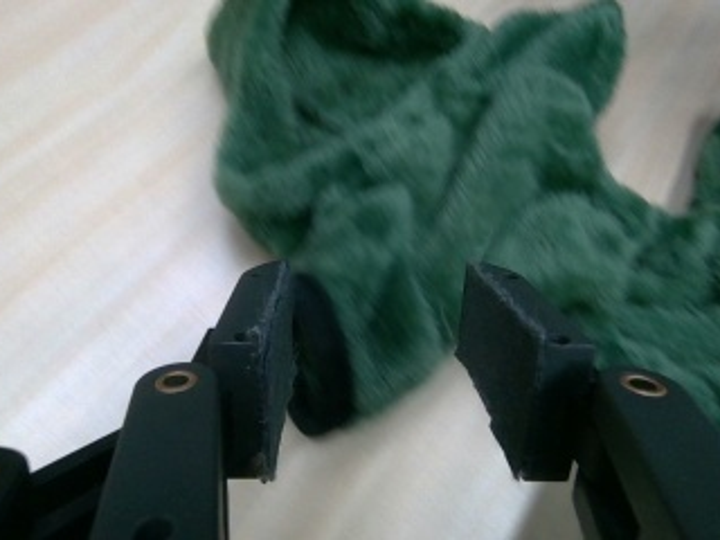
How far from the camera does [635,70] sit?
0.246 m

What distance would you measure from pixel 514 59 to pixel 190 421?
17.8 cm

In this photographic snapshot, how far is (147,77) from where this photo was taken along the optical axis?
21.1cm

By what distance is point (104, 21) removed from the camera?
22.1 centimetres

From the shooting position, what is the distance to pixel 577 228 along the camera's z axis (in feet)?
0.580

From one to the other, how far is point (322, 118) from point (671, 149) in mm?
160

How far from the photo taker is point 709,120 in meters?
0.238

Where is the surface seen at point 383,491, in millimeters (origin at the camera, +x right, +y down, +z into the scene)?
(7, 71, 156)

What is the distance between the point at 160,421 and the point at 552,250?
0.150 metres

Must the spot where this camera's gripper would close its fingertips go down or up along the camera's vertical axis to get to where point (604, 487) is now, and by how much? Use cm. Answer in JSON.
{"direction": "down", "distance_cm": 2.3}

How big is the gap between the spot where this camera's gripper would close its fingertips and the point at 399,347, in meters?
0.046

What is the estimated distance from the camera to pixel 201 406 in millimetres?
63

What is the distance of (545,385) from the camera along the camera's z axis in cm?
7.5

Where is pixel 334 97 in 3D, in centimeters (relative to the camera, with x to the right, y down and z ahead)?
(-1.1, -7.0, 19.9)

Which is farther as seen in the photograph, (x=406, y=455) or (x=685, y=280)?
(x=685, y=280)

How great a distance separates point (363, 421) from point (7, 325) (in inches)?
4.99

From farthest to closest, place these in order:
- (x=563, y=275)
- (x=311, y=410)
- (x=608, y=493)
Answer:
1. (x=563, y=275)
2. (x=311, y=410)
3. (x=608, y=493)

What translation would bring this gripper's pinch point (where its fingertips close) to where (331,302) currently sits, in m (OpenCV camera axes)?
(-0.013, 0.002, 0.036)

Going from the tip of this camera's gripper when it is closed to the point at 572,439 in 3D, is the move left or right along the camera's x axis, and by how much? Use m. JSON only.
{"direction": "right", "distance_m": 0.029}

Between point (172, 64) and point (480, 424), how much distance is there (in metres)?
0.198

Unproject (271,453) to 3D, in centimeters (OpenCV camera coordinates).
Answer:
(-1.4, 2.9, 7.8)

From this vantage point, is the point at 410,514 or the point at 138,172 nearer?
the point at 410,514

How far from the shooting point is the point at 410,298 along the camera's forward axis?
15.6 cm

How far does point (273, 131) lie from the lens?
0.587 feet

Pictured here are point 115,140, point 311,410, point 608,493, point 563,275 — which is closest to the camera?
point 608,493

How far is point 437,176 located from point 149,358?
11.7 cm

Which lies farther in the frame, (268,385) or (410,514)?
(410,514)
